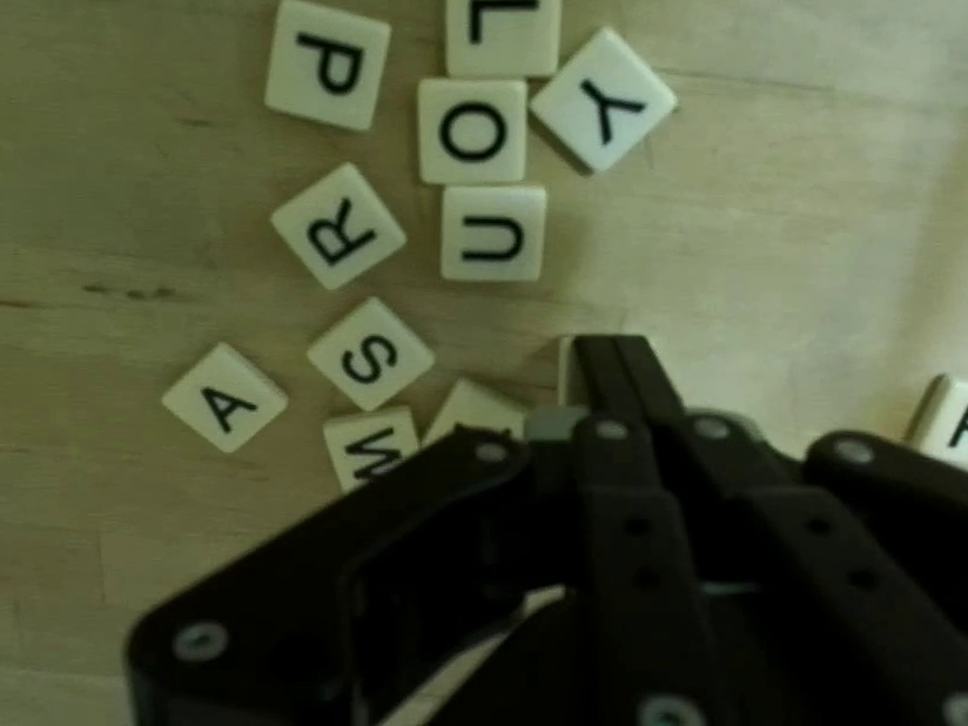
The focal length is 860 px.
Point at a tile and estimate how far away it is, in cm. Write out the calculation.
Location: (603, 105)
Opposite edges: (561, 142), (644, 62)
Apparent span = √((644 − 561)² + (142 − 62)²) = 115 px
Real span ≈ 1.9 cm
Depth = focal length × real span / apparent span = 860 × 1.9 / 115 = 14.2 cm
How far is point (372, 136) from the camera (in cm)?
15.5
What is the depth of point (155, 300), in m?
0.169
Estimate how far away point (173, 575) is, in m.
0.201
